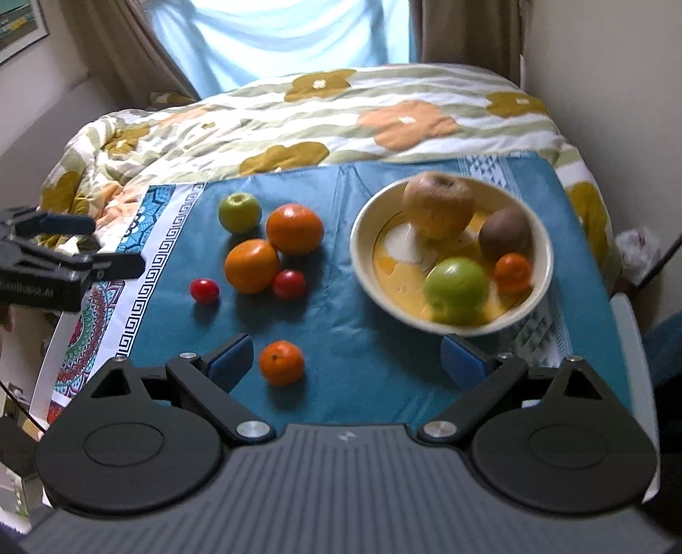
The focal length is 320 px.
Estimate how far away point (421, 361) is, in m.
0.253
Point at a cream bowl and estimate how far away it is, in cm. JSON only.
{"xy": [356, 243], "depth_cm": 30.1}
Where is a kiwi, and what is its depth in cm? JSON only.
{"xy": [504, 232], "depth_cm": 27.7}
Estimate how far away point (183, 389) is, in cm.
7.1
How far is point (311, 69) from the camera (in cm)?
140.0
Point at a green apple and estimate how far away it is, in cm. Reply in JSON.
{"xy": [456, 290], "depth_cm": 23.5}
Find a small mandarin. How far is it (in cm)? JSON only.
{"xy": [281, 362], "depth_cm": 24.3}
